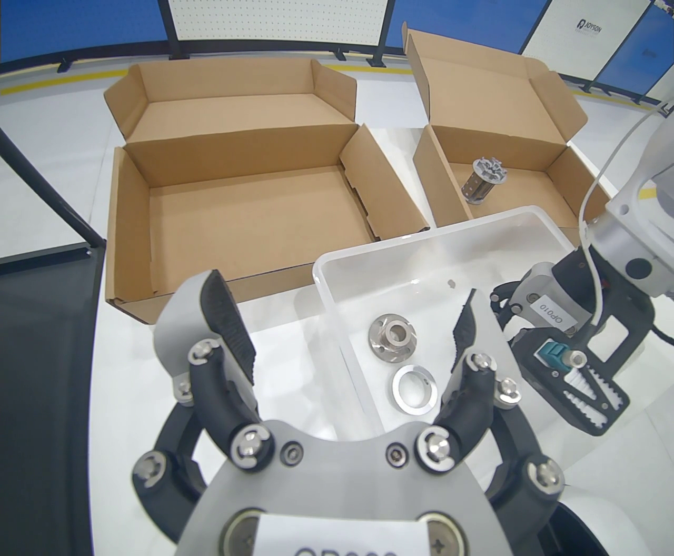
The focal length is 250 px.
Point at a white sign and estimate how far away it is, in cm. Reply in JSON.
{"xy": [544, 306], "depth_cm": 21.1}
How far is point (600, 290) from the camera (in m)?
0.165
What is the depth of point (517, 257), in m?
0.344
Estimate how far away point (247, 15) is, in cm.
134.4
